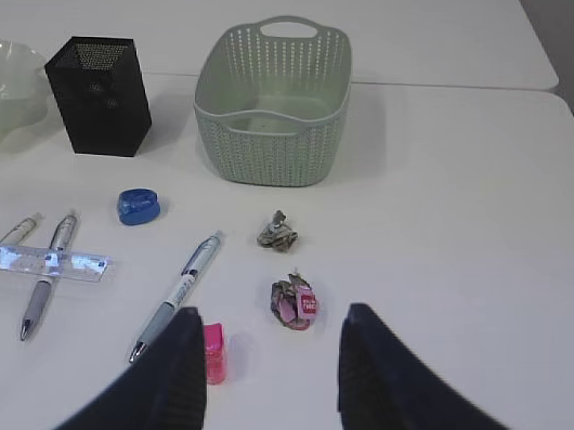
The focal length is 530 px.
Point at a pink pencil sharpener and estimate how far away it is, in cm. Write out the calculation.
Position in the image: (214, 351)
Opposite edges: (213, 324), (217, 384)
Apparent span = √((217 − 213)² + (384 − 324)²) = 60 px
Actual span ≈ 4.4 cm
Depth = focal length × actual span ÷ apparent span = 530 × 4.4 ÷ 60 = 38.9 cm
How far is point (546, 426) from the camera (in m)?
0.365
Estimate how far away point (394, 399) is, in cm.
8.0
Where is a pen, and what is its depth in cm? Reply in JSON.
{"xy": [203, 256], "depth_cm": 48.0}
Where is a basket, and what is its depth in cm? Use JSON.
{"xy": [273, 93], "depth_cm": 68.9}
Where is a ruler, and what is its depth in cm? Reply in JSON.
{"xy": [20, 259], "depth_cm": 48.5}
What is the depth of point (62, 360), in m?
0.415
